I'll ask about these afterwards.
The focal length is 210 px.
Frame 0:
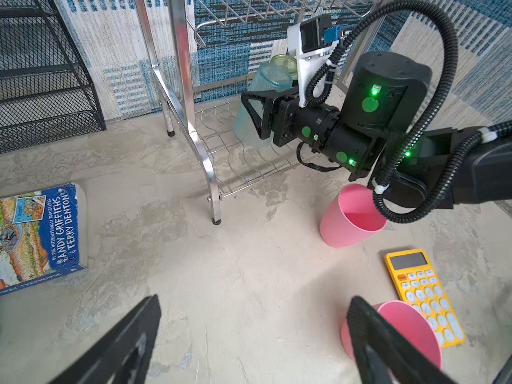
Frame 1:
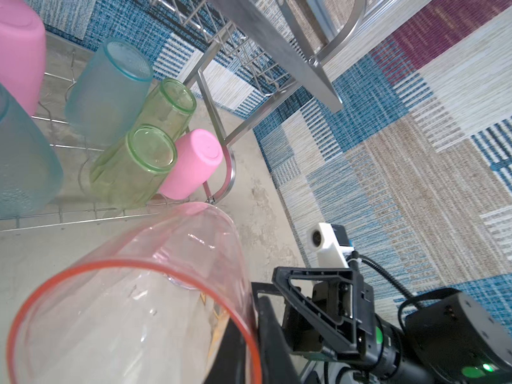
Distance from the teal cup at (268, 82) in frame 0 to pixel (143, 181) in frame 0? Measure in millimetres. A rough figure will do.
289 mm

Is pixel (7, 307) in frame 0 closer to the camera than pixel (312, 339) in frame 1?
no

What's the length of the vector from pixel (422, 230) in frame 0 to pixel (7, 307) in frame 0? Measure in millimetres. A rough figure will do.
715 mm

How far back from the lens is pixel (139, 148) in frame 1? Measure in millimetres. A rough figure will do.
243 mm

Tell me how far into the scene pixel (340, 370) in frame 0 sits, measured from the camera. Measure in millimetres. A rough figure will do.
317 mm

